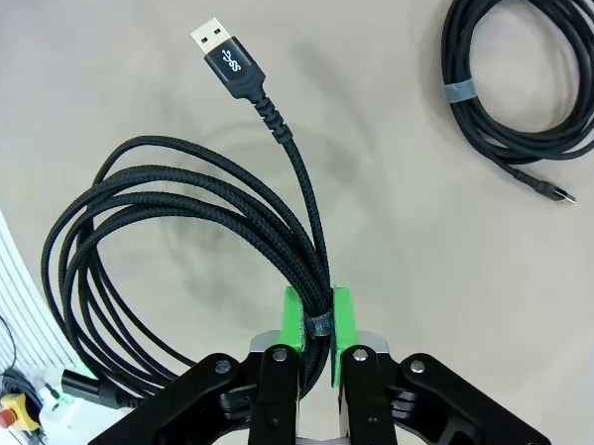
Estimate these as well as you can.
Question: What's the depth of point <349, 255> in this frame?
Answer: approx. 23.1 cm

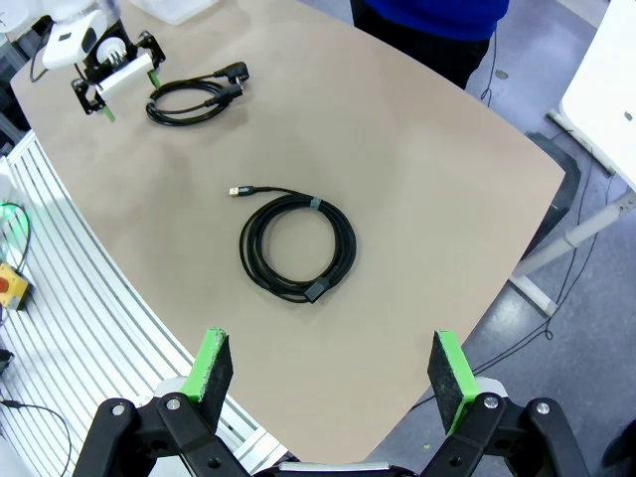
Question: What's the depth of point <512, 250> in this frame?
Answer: approx. 46.4 cm

